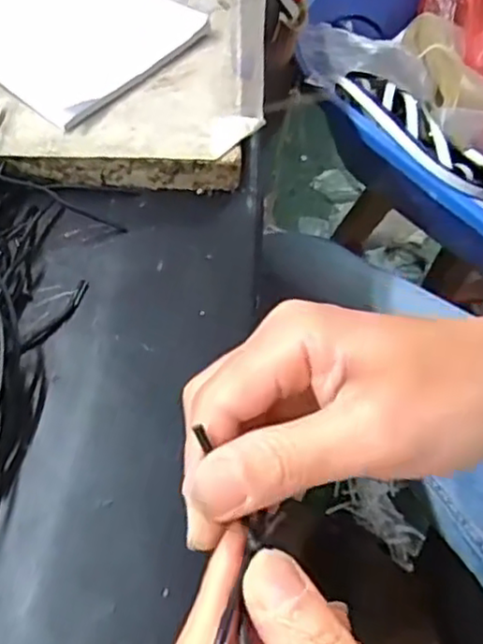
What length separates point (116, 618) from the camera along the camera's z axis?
0.831ft

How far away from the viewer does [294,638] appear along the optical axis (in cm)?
18.8

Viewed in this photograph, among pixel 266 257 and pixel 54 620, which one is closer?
pixel 54 620

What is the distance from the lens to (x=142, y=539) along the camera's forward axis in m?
0.269

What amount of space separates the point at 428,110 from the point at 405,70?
54mm

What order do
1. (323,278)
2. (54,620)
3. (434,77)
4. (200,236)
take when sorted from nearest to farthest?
(54,620)
(200,236)
(323,278)
(434,77)

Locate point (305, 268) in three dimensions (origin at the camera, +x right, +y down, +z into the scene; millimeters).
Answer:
(48, -44, 519)

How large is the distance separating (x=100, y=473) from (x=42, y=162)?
17.5cm

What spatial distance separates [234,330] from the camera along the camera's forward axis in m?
0.326

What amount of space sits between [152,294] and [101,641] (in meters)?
0.151

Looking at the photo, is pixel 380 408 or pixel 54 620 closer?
pixel 380 408

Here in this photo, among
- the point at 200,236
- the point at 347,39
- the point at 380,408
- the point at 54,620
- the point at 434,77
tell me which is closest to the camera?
the point at 380,408

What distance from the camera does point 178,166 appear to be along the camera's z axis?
35.3 centimetres

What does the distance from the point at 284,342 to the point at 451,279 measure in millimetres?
709

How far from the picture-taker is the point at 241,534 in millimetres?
207

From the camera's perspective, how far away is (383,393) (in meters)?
0.201

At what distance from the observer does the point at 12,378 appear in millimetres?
290

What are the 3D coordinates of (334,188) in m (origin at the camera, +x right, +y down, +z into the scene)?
(0.178, -0.263, 1.286)

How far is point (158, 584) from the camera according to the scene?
0.262 metres

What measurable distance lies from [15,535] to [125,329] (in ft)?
0.338

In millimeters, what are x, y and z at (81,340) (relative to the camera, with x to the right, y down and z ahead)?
(-78, 9, 312)

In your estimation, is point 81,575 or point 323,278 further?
point 323,278

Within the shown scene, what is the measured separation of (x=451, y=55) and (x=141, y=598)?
60.8cm
